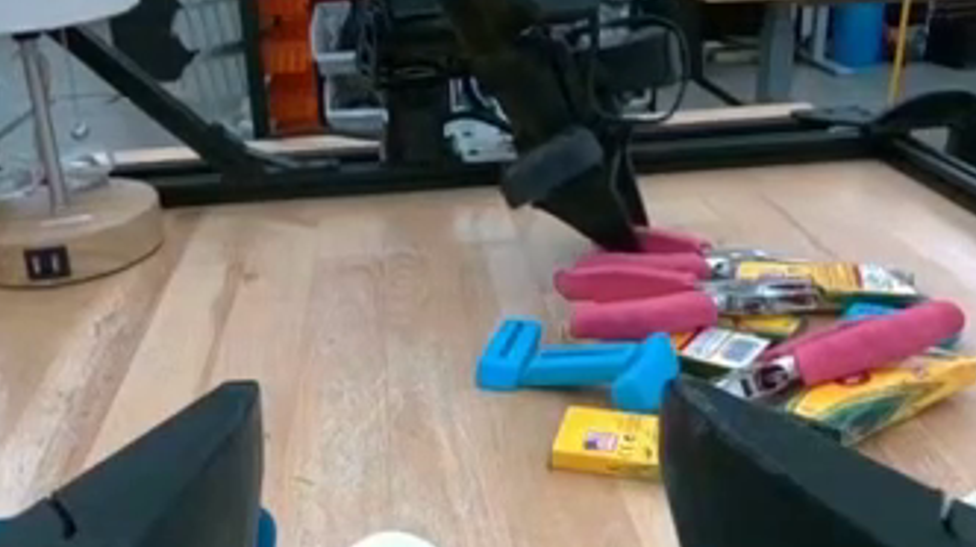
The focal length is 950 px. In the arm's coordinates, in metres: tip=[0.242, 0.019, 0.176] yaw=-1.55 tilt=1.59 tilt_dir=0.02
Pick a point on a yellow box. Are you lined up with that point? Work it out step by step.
Yellow box: pixel (610, 439)
Spot straight below the gripper: below the image
Error right in the image ≈ 0.076 m
Error up in the image ≈ 0.256 m
Image right, in the arm's axes = (cos(yaw), sin(yaw)) = (cos(-1.55), sin(-1.55)) = (0.021, -1.000)
Image up, in the arm's axes = (-sin(yaw), cos(yaw)) = (1.000, 0.021)
Move = error right × image right + error up × image up = 0.076 × (0.021, -1.000) + 0.256 × (1.000, 0.021) = (0.258, -0.071) m
Target = tip + move = (0.242, 0.019) + (0.258, -0.071) = (0.500, -0.052) m
Distance to move = √(0.258² + (-0.071)²) = 0.268 m
Lined up (within 0.02 m)? 0.268 ≥ 0.02, so no
